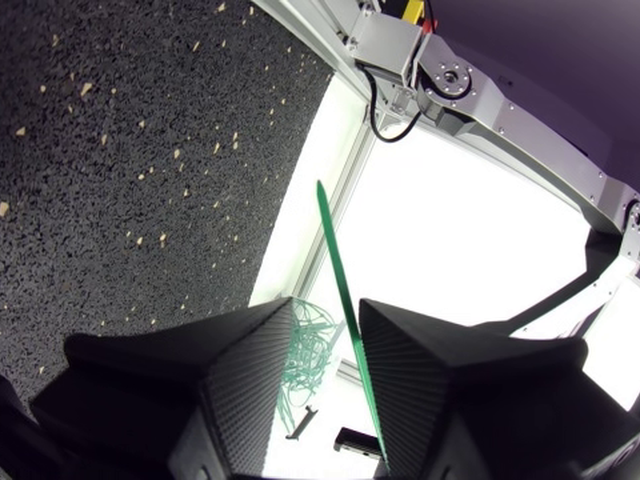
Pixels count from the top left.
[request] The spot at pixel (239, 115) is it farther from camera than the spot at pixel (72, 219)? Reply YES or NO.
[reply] YES.
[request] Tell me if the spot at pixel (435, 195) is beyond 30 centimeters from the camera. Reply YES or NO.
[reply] YES.
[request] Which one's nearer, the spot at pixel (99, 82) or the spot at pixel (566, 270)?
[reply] The spot at pixel (99, 82).
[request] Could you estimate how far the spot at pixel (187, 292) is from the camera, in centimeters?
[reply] 24.4 centimeters.
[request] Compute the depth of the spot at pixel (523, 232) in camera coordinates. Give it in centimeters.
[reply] 63.1 centimeters.
